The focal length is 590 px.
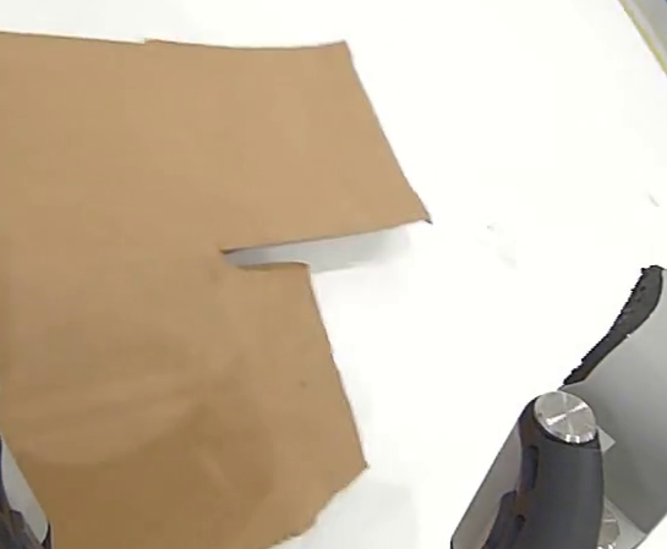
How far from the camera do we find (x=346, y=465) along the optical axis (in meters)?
0.183

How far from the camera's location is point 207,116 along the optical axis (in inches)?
8.31

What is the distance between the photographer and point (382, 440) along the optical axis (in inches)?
7.68

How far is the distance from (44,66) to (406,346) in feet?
0.510

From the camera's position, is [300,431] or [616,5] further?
[616,5]

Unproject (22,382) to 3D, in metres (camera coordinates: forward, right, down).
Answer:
(0.141, -0.078, 0.027)

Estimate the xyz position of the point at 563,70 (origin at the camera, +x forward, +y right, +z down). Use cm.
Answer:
(39.5, 14.7, -13.3)

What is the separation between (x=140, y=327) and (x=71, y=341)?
0.062 ft

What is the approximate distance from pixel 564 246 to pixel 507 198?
0.041 metres

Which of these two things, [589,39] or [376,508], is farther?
[589,39]

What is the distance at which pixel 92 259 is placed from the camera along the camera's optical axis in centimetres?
16.5

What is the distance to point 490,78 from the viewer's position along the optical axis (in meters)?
0.337

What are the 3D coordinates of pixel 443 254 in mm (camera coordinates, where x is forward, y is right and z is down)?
(250, 41, -7)

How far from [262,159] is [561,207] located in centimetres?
17.9

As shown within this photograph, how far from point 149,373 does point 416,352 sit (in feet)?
0.324

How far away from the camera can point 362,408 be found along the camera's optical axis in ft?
0.643

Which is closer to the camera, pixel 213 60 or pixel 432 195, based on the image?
pixel 213 60

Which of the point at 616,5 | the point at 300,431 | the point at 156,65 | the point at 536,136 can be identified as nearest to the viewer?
the point at 300,431

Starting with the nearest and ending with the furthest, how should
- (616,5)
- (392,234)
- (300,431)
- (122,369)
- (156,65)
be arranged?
(122,369)
(300,431)
(156,65)
(392,234)
(616,5)

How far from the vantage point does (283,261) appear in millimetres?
203

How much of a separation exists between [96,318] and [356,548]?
9.9 cm

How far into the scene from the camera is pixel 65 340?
151mm

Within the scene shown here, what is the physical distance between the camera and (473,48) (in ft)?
1.122
